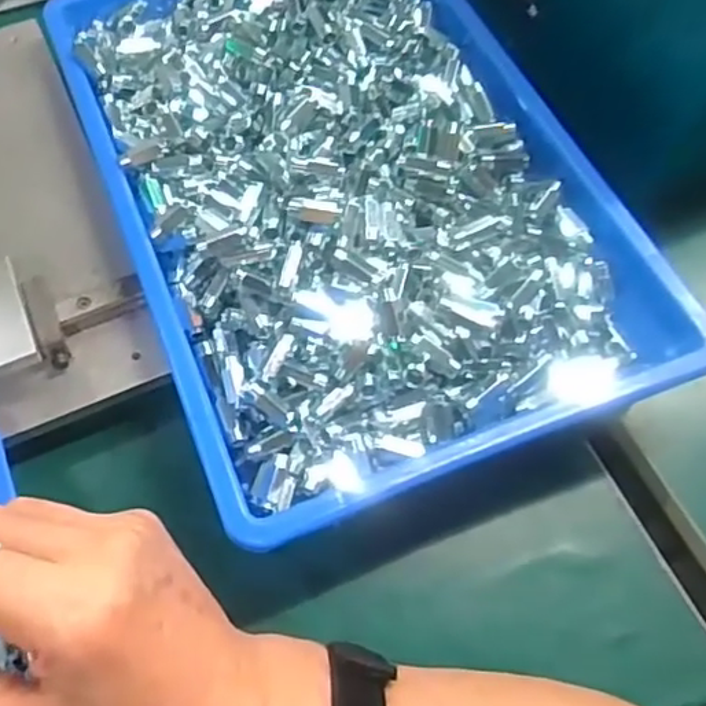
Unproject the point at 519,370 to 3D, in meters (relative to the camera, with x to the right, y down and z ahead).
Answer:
(0.081, 0.008, 0.385)

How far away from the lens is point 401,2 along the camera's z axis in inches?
19.04

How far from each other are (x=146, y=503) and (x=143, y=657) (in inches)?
5.70

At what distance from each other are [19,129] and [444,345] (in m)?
0.28

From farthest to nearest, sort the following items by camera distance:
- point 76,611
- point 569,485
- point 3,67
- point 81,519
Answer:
1. point 3,67
2. point 569,485
3. point 81,519
4. point 76,611

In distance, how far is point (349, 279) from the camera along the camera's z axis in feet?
1.26

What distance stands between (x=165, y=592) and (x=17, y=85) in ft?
1.14

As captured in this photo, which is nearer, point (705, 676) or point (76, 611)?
point (76, 611)

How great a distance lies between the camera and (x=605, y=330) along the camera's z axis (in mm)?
416

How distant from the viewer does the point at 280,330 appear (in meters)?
0.39

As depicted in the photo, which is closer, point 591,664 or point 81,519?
point 81,519

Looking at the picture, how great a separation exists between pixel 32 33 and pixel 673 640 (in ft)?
1.67

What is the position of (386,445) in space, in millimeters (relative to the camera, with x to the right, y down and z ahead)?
(15, 43, 370)

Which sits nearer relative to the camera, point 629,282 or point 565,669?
point 565,669

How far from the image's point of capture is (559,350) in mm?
400

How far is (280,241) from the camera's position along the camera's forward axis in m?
0.39

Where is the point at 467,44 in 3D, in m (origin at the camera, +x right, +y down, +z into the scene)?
(0.071, -0.191, 0.472)

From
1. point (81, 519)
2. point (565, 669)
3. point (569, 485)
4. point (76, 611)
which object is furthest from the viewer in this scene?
point (569, 485)

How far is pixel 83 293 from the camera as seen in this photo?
39.9cm

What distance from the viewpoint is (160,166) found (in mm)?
403

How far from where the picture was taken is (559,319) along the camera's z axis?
0.40 meters

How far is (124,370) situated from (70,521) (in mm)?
128

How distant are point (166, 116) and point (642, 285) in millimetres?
265
